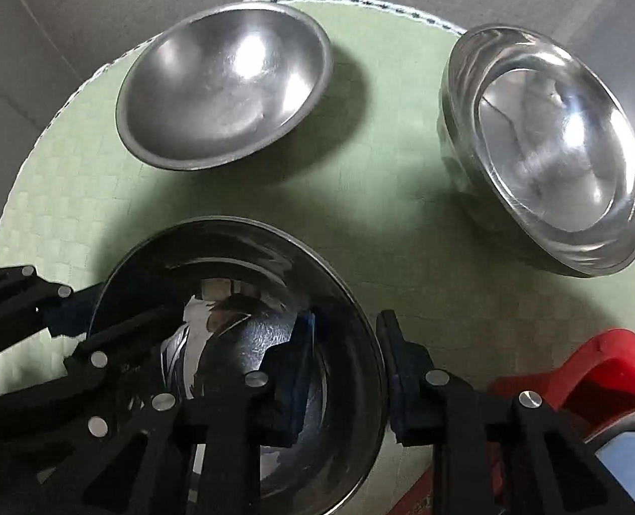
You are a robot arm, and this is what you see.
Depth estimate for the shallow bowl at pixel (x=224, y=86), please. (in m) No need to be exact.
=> 0.18
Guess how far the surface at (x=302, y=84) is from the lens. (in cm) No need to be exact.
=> 16
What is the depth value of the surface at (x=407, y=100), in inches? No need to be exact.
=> 7
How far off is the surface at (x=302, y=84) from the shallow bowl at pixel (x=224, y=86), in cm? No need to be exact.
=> 6
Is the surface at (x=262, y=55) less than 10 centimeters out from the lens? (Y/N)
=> N
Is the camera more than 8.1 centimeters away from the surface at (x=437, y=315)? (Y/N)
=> Y
